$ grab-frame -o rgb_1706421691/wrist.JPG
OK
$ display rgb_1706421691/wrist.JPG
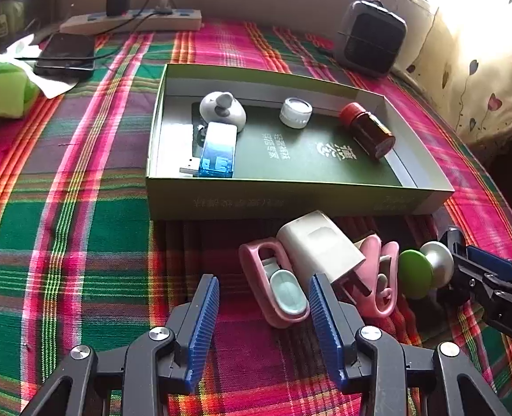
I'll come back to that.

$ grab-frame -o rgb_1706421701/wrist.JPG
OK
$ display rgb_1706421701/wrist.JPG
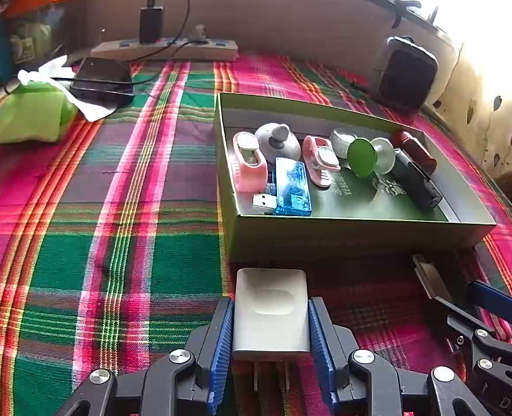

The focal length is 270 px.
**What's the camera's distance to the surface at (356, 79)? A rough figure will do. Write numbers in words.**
fifty-two centimetres

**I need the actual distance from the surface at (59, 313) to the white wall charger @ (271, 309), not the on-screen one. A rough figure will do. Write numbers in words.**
eleven centimetres

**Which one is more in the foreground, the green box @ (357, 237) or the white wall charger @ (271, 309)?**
the white wall charger

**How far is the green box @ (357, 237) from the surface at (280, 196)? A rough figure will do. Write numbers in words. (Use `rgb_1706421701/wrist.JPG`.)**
five centimetres

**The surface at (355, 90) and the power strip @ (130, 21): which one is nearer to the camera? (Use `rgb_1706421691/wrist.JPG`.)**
the surface at (355, 90)

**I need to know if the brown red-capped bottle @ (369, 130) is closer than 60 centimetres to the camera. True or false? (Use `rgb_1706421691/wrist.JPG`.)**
true

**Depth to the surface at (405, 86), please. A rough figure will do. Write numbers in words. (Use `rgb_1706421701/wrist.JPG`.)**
thirty-nine centimetres

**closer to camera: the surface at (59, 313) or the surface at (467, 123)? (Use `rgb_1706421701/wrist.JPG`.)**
the surface at (59, 313)

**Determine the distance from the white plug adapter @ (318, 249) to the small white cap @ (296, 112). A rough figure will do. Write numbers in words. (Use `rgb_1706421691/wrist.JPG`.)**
fourteen centimetres

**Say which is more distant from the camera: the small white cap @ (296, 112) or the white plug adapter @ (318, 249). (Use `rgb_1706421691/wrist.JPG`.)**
the small white cap

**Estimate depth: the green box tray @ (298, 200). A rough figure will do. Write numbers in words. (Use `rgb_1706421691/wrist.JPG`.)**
sixteen centimetres

